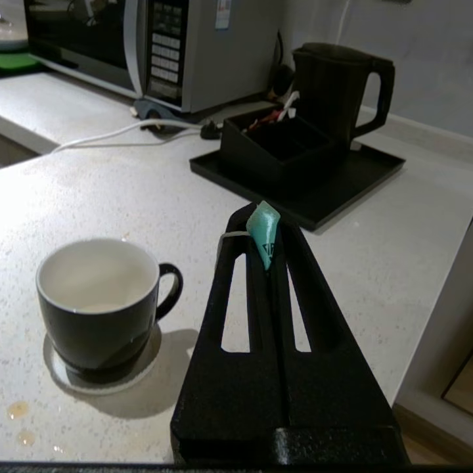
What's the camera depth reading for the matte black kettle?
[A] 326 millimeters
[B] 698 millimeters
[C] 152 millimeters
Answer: B
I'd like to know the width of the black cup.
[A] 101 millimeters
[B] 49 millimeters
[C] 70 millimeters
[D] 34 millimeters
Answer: A
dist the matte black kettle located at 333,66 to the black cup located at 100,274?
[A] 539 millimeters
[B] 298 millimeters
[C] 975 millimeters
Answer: A
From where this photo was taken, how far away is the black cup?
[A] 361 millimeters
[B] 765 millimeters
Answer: A
